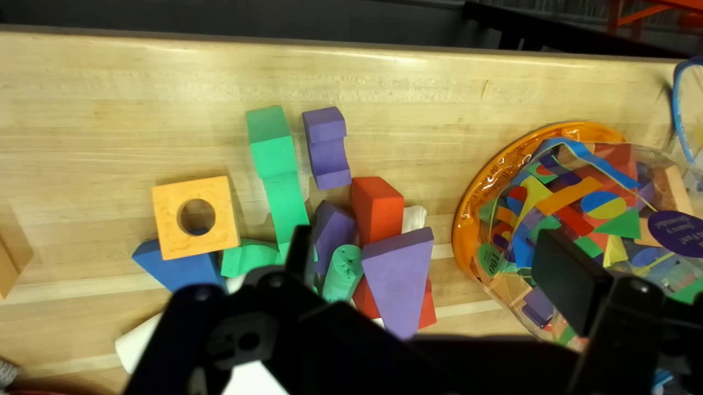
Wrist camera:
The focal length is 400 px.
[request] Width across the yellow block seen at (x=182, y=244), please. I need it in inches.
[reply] 2.9in.
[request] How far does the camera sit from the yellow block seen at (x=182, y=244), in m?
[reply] 0.402m.
